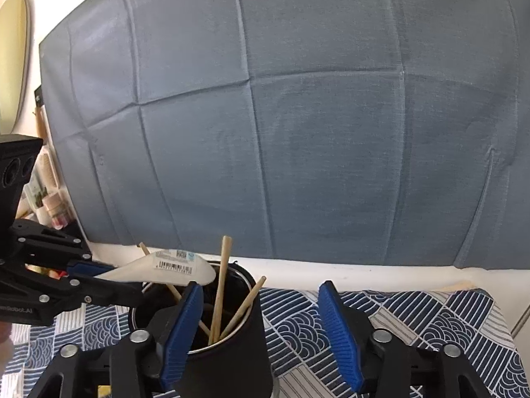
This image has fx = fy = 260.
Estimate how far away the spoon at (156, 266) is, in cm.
18.1
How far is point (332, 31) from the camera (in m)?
0.249
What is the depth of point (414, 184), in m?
0.313
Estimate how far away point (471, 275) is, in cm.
33.7
